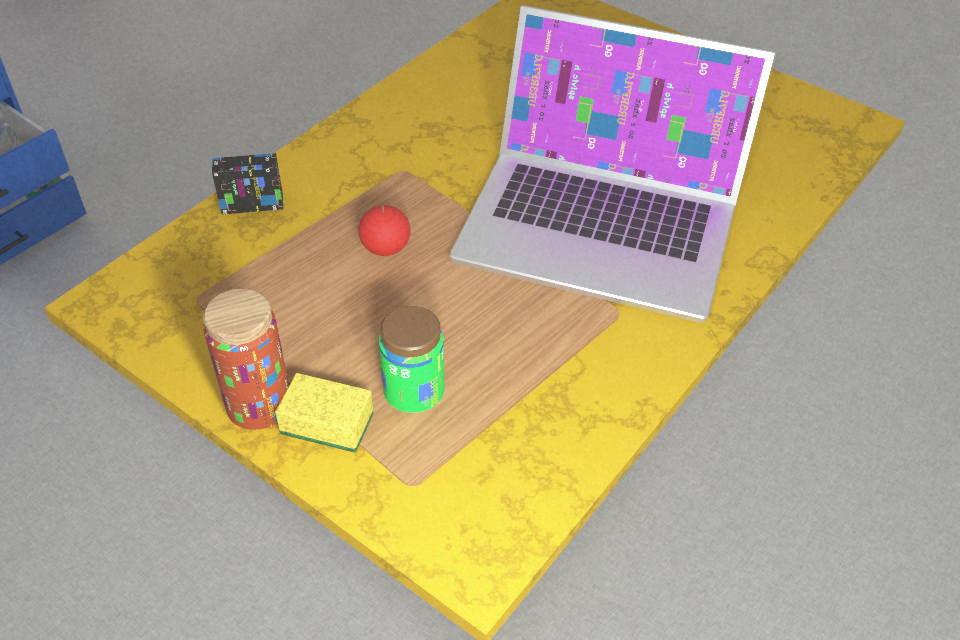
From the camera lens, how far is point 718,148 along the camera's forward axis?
4.229ft

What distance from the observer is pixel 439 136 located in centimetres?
142.6

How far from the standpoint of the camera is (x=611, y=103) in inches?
51.40

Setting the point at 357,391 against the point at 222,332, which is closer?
the point at 222,332

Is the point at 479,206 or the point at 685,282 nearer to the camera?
the point at 685,282

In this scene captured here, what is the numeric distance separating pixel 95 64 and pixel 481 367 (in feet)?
7.37

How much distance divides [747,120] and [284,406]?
0.68 meters

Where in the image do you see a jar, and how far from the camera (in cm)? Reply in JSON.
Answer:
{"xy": [246, 356], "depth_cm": 98.3}

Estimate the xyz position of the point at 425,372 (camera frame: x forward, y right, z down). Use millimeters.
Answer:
(1039, -56, 54)

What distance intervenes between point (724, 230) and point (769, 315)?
3.483 feet

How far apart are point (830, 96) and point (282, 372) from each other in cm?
94.6

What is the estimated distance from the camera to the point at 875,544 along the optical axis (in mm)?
1883

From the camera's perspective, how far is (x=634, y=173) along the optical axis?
1333 mm

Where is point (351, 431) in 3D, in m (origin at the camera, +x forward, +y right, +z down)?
(1.026, -0.131, 0.114)

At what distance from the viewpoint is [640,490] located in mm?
1957

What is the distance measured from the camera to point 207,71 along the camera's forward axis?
9.510 feet

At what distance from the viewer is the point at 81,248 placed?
2.40 metres

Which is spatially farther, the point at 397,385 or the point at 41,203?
the point at 41,203
